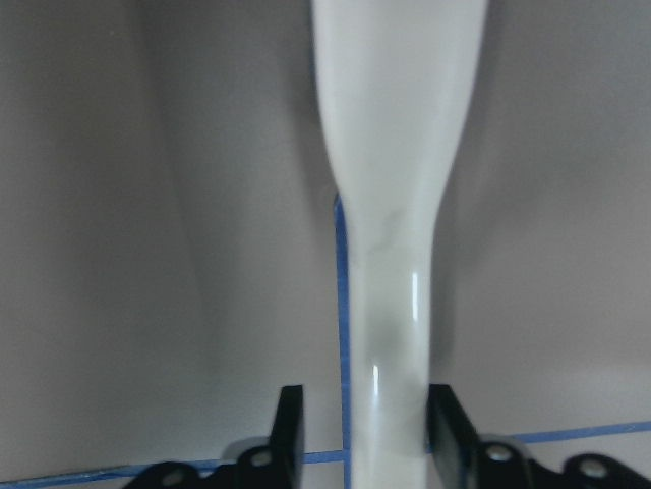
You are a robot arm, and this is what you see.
**Question:** Which one is deeper in the image, the spot near [392, 255] or the spot at pixel [570, 326]?
**Answer:** spot at pixel [570, 326]

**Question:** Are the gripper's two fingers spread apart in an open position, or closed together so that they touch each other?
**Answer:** The gripper is open, with its two fingers spread apart.

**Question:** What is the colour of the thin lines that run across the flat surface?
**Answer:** The thin lines are blue.

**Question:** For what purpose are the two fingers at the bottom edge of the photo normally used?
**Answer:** They are normally used for grasping and holding objects.

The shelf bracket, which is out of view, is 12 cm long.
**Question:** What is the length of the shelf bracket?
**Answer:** The shelf bracket is 12 cm long.

